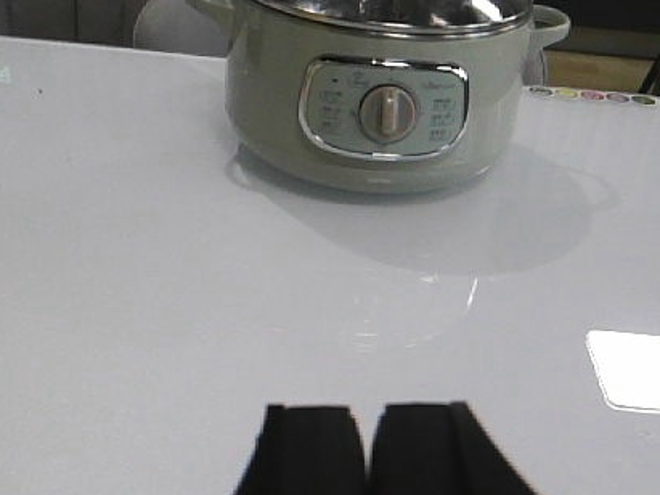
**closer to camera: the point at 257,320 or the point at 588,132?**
Between the point at 588,132 and the point at 257,320, the nearer to the camera turns out to be the point at 257,320.

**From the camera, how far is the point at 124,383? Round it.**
Along the camera's viewing axis, the point at 124,383 is 43 cm out.

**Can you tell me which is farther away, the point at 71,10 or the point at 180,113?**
Of the point at 71,10 and the point at 180,113, the one farther from the camera is the point at 71,10.

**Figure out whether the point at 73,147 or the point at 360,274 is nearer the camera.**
Of the point at 360,274 and the point at 73,147, the one in front from the camera's view is the point at 360,274.

